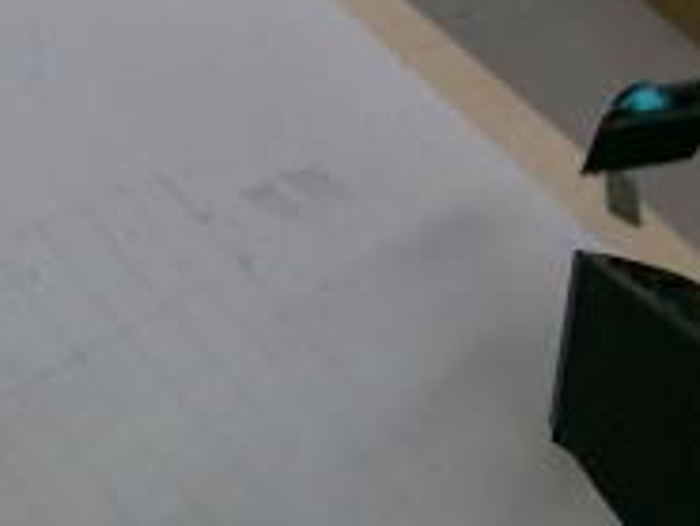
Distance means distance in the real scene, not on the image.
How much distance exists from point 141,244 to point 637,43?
2.662 m

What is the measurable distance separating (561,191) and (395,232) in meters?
0.146

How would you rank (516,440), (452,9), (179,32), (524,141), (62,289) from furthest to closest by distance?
(452,9) → (524,141) → (179,32) → (516,440) → (62,289)

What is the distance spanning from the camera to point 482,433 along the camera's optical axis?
310 millimetres

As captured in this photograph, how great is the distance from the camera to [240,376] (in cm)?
26.9

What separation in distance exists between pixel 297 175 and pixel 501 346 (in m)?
0.109

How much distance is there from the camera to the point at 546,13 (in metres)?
2.504

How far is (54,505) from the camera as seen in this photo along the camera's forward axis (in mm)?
208

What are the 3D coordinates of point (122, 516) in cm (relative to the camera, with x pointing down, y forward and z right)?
(6.9, 21.6, -6.2)

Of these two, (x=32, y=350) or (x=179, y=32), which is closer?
(x=32, y=350)

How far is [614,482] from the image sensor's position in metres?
0.096

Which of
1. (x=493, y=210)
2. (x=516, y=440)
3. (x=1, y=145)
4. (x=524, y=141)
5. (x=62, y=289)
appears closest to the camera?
(x=62, y=289)

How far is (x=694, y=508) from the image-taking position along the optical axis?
0.083 m

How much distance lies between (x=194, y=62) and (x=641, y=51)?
8.271ft

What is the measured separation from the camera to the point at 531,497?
0.301m

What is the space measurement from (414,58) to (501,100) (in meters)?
0.060

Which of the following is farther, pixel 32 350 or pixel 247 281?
pixel 247 281

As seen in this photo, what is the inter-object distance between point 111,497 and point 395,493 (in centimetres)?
9.6

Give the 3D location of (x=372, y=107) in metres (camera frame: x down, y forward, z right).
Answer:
(-0.077, 0.419, 0.010)

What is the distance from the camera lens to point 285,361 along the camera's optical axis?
0.928 feet

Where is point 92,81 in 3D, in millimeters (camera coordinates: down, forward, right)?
(-75, 325, -105)

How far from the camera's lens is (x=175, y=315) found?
0.270 meters

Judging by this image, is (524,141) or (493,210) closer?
(493,210)
